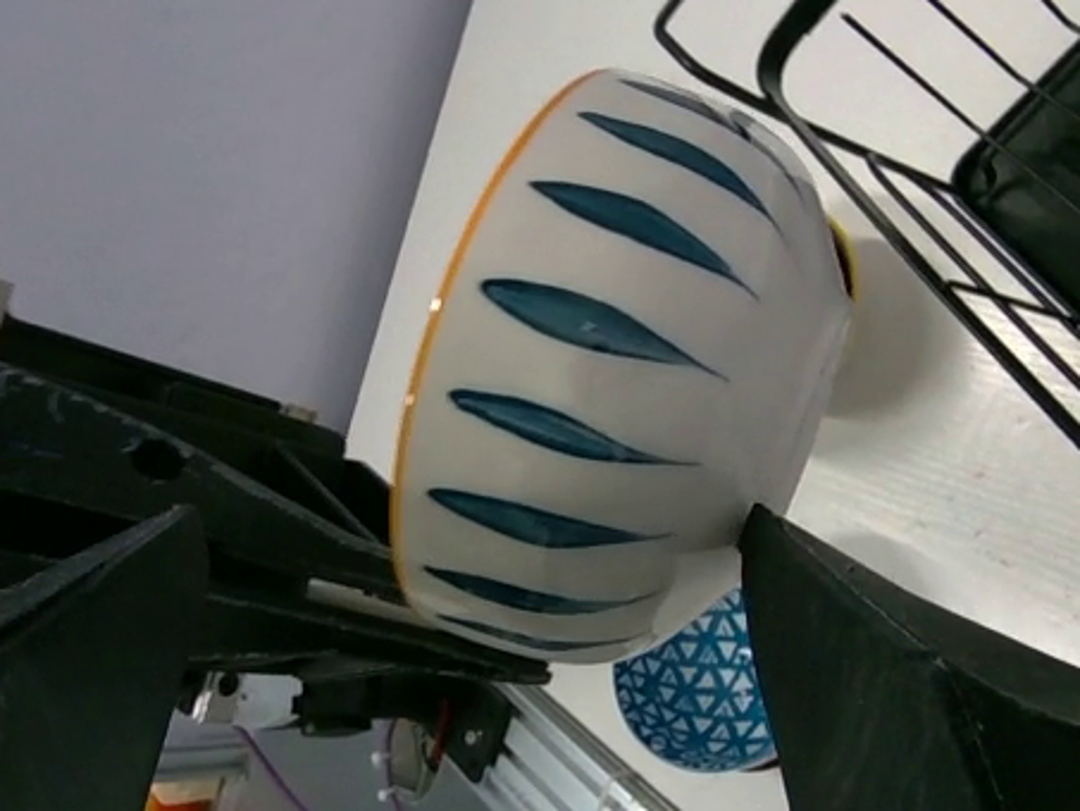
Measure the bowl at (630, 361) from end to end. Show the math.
Physical span ≈ 9.3 cm
Edges: (529, 651), (710, 106)
Span in pixels = √((710 − 529)² + (651 − 106)²) = 574 px
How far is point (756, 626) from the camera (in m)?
0.139
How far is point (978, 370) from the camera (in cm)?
45.7
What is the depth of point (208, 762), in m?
0.957
